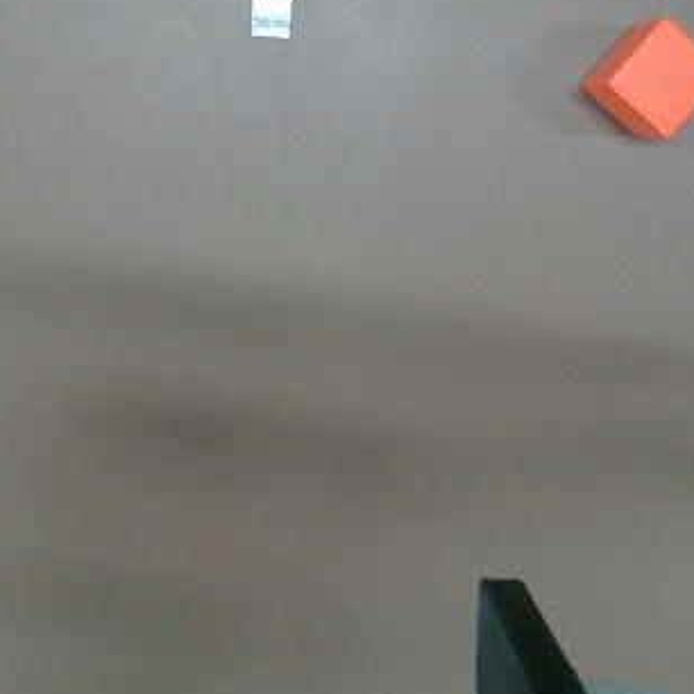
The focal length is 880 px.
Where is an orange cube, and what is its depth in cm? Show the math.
Location: (656, 75)
Opposite edges: (617, 119), (690, 36)
Span in the image = sqrt((690 - 617)^2 + (119 - 36)^2) = 111 px
True span ≈ 6.0 cm
Depth = focal length * true span / span in the image = 880 * 6.0 / 111 = 47.6 cm
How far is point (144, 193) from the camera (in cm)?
55.6
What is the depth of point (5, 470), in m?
0.588
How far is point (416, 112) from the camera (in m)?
0.546
